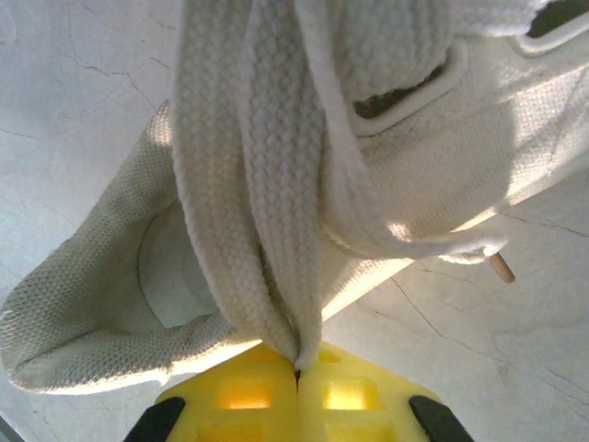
Depth-wise, point (x=201, y=85) or point (x=28, y=81): which comes first?
A: point (x=28, y=81)
B: point (x=201, y=85)
Answer:
B
Is point (x=22, y=403) or point (x=444, y=187) the nearer one?
A: point (x=22, y=403)
B: point (x=444, y=187)
Answer:
B
Length of the straight line joining point (x=114, y=351) and point (x=201, y=85)?
A: 34 mm
B: 65 mm
Answer:
B
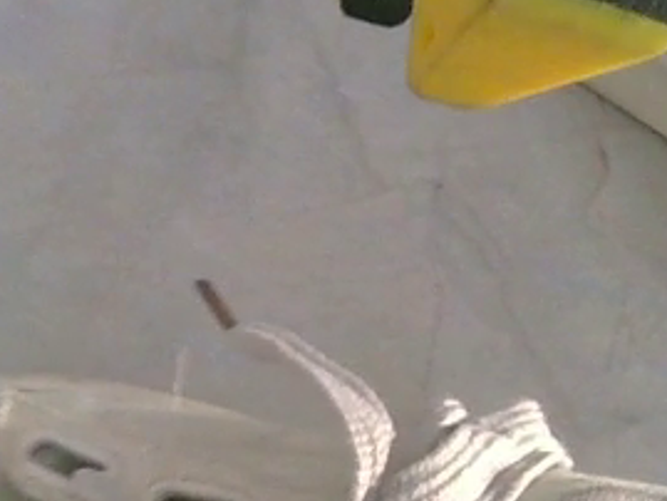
Depth-wise, point (x=601, y=472) or point (x=385, y=120): which comes first?
A: point (x=385, y=120)
B: point (x=601, y=472)
Answer:
B
Is point (x=596, y=21) or point (x=489, y=246) the nearer one?
A: point (x=489, y=246)
B: point (x=596, y=21)
Answer:
B
Length of the straight line joining point (x=539, y=68) and point (x=405, y=269)?
A: 65 mm
B: 138 mm
Answer:
B
